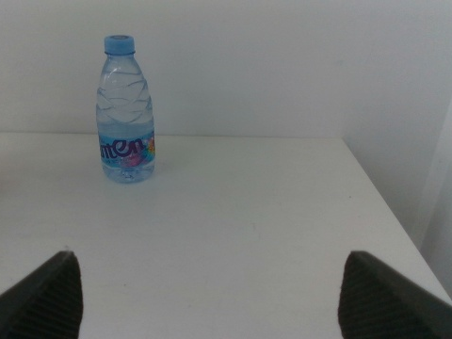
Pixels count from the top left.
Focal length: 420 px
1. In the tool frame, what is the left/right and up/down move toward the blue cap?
left: 8.3 cm, then up: 4.3 cm
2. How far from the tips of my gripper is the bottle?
38.1 cm
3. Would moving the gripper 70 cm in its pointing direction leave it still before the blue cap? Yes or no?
no
